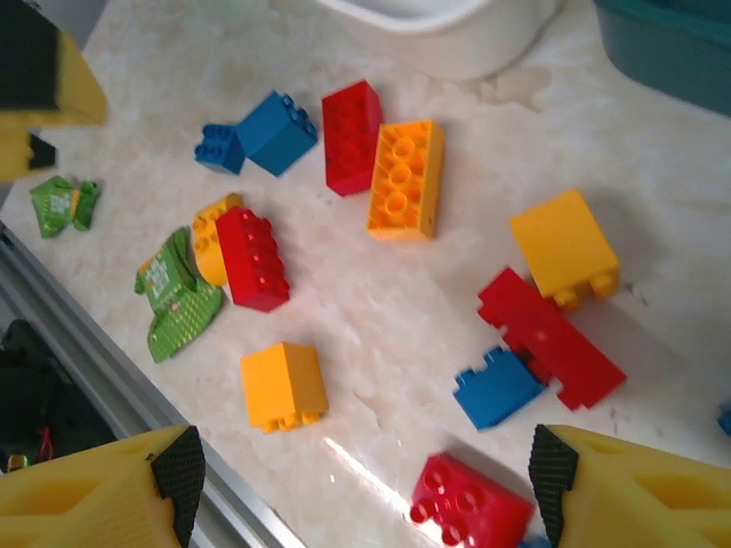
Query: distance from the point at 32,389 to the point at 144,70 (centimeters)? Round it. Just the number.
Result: 31
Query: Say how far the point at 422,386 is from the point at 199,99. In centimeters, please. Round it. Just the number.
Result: 31
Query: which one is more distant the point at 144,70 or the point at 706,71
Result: point at 144,70
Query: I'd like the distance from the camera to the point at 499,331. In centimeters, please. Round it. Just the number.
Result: 22
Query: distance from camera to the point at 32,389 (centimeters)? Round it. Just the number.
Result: 36
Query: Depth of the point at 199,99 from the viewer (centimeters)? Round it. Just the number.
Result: 38
